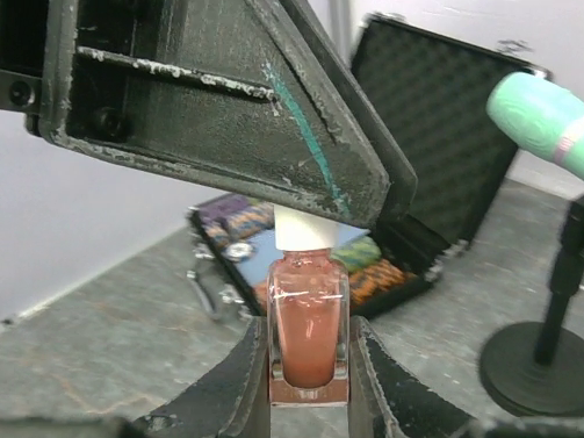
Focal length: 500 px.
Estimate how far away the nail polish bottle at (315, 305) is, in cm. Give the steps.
Real size ≈ 1.9 cm
Endpoints: (267, 305), (347, 305)
Size in pixels = 347 - 267 = 80 px
Depth = focal length × real size / size in pixels = 500 × 1.9 / 80 = 11.9 cm
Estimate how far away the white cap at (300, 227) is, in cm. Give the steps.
Real size ≈ 1.6 cm
Endpoints: (275, 227), (338, 227)
Size in pixels = 338 - 275 = 63 px
Depth = focal length × real size / size in pixels = 500 × 1.6 / 63 = 12.7 cm
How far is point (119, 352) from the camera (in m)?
0.548
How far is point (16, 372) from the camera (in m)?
0.543
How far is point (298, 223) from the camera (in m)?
0.127
